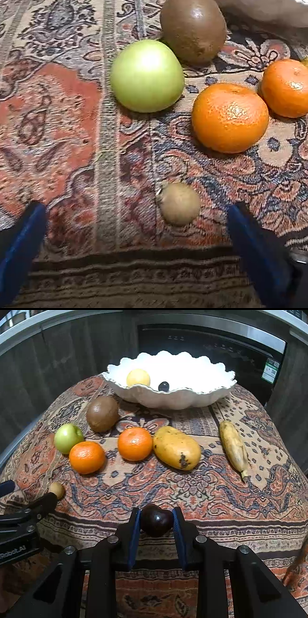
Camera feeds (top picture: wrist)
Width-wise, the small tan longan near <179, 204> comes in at 2.2 centimetres.
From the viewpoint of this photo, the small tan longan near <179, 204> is 12.7 centimetres away.
